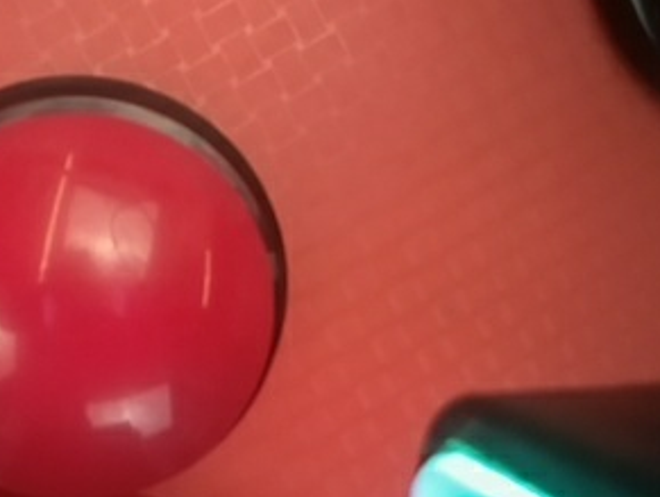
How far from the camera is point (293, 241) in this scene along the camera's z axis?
6.66 inches

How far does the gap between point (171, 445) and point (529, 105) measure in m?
0.114

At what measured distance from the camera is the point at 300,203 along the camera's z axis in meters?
0.169

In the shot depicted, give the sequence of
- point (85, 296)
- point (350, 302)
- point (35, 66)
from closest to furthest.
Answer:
1. point (85, 296)
2. point (35, 66)
3. point (350, 302)

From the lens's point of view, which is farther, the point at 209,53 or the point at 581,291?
the point at 581,291

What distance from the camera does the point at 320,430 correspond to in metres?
0.176

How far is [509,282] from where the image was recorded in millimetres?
187

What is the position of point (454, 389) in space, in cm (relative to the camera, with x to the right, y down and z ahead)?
(2.9, 3.3, 18.6)

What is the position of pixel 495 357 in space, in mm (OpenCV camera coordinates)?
(39, 26, 188)

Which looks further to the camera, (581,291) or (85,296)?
(581,291)

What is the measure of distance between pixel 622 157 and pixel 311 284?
8.2cm

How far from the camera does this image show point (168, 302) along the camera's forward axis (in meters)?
0.123

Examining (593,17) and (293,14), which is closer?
(293,14)

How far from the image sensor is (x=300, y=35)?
165 mm

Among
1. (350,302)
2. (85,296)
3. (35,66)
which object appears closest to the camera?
(85,296)

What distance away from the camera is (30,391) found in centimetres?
11.6

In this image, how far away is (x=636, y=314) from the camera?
0.656 feet

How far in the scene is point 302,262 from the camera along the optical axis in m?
0.170

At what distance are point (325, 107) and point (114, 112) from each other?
5.6 cm

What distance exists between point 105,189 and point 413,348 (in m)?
0.089

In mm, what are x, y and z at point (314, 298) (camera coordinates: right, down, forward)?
(-3, 11, 172)

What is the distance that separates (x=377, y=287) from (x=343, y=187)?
0.024 metres
